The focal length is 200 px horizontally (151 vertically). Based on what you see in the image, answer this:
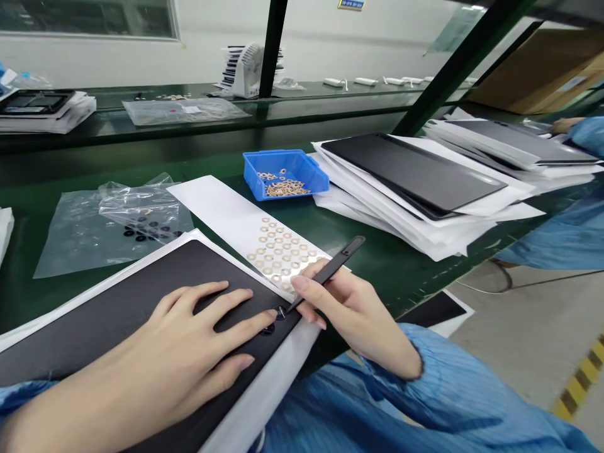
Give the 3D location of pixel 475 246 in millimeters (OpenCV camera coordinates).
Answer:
(266, 41, 413)

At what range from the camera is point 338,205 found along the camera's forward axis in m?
0.367

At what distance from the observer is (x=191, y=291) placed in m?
0.141

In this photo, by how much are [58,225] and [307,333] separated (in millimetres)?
379

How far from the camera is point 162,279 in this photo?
0.165 m

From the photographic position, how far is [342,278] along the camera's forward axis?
0.186 m

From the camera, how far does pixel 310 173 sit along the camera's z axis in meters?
0.383

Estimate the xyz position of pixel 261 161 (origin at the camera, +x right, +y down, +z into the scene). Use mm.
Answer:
(-77, -168, 371)

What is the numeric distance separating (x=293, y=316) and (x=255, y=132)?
1205mm

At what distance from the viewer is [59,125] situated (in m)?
0.338

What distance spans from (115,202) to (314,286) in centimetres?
33.8

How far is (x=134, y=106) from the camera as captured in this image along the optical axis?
555 millimetres

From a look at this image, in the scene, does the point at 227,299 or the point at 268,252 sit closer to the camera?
the point at 227,299

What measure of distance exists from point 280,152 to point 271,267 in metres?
0.286

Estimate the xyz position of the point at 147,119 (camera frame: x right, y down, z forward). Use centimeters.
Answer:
(-48.0, -46.0, 50.6)

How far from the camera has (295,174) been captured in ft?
1.387

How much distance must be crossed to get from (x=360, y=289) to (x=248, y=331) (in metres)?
0.097

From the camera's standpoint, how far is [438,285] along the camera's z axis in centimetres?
32.6

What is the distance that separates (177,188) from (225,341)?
12.65 inches
